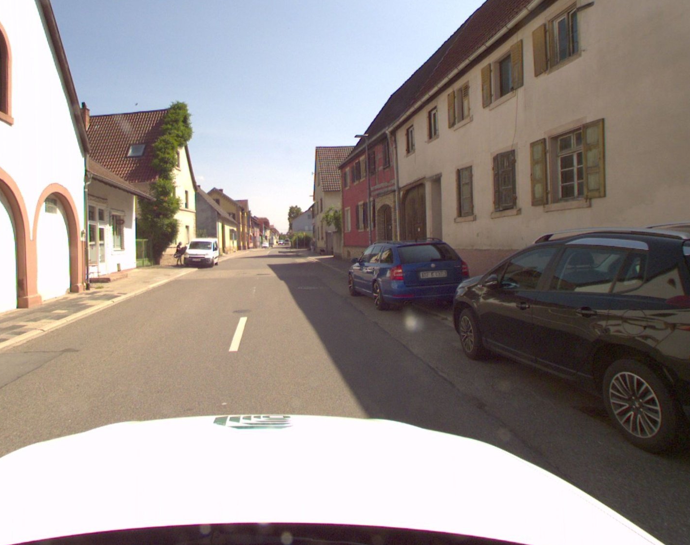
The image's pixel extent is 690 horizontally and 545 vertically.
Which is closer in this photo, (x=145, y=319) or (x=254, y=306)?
(x=145, y=319)

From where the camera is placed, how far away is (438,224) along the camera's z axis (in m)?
17.4

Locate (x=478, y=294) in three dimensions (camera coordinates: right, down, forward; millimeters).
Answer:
(1496, 239, 6141)

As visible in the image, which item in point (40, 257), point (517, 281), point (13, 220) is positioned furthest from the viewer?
point (40, 257)

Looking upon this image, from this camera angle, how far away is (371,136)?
85.2 feet

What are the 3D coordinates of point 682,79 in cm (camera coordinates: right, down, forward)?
(473, -280, 787)

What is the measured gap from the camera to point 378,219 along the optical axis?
927 inches

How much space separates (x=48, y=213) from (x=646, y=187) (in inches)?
522

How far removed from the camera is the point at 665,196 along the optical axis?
8306mm

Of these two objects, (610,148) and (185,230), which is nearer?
(610,148)

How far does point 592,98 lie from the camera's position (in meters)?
9.59

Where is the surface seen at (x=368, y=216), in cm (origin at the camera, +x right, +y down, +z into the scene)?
(95, -294, 2581)

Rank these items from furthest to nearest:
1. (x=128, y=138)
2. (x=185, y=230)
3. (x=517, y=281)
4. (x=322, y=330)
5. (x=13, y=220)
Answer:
1. (x=185, y=230)
2. (x=128, y=138)
3. (x=13, y=220)
4. (x=322, y=330)
5. (x=517, y=281)

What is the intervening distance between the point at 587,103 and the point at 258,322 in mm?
7254

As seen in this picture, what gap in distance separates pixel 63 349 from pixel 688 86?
9.75 metres

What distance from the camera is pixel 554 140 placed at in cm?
1081

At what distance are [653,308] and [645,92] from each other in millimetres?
6243

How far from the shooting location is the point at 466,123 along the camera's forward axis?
14.4 meters

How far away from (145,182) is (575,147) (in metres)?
24.7

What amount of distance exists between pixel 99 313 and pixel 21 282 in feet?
7.43

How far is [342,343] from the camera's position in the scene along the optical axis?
23.2 ft

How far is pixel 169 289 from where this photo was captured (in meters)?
14.7

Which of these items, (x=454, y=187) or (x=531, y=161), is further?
(x=454, y=187)
